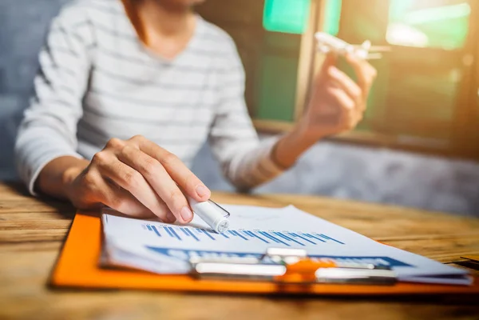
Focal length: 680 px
> Compute the real length of the clipboard clip at x=290, y=269.
The true length of the clipboard clip at x=290, y=269, not its pixel size, is 10.9 centimetres.
